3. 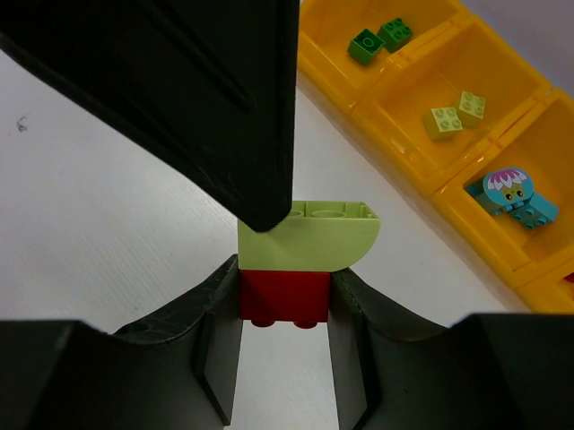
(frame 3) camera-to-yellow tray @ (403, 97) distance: 0.425 metres
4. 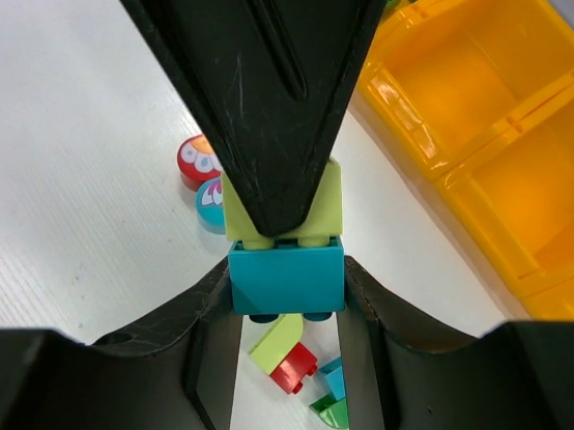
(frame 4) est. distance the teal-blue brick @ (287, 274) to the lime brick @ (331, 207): 0.023 metres
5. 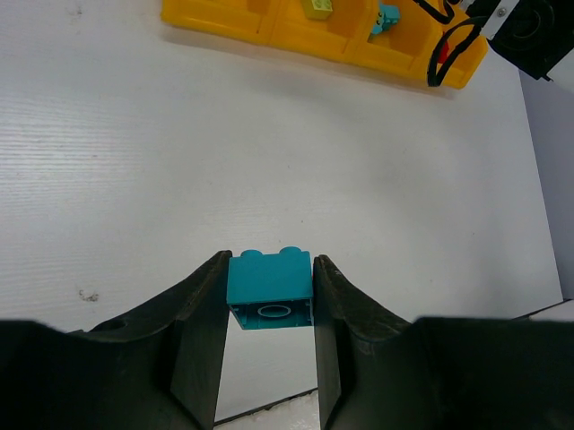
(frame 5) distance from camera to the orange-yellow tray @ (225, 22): 0.370 metres
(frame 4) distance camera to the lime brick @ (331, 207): 0.109 metres
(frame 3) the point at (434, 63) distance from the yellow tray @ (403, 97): 0.050 metres
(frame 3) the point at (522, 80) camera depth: 0.381 metres
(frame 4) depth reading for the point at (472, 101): 0.406 metres
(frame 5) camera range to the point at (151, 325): 0.073 metres
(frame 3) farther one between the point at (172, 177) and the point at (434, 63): The point at (434, 63)
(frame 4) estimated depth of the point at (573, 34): 0.354 metres
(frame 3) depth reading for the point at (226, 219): 0.341 metres
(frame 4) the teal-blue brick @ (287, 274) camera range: 0.115 metres
